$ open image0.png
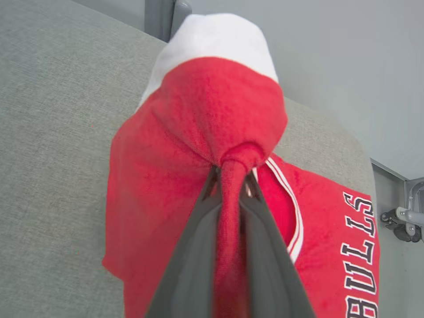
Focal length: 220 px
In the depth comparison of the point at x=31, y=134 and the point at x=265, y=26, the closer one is the point at x=31, y=134.
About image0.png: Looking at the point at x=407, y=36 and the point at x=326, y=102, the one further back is the point at x=326, y=102.
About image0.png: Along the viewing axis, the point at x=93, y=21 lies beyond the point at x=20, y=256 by 10 centimeters.
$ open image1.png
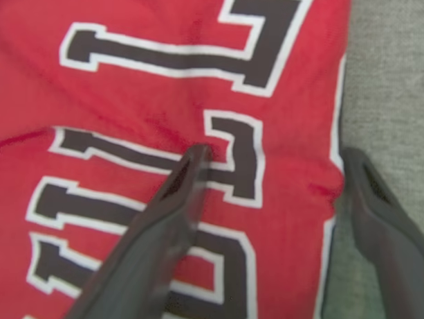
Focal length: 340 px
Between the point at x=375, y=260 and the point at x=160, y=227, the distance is 5 centimeters.
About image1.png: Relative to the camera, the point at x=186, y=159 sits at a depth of 10 centimeters.
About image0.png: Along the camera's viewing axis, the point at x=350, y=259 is 22 centimeters out.
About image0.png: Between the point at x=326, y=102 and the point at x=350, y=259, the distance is 48 centimeters.
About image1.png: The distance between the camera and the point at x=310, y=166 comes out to 9 centimeters.
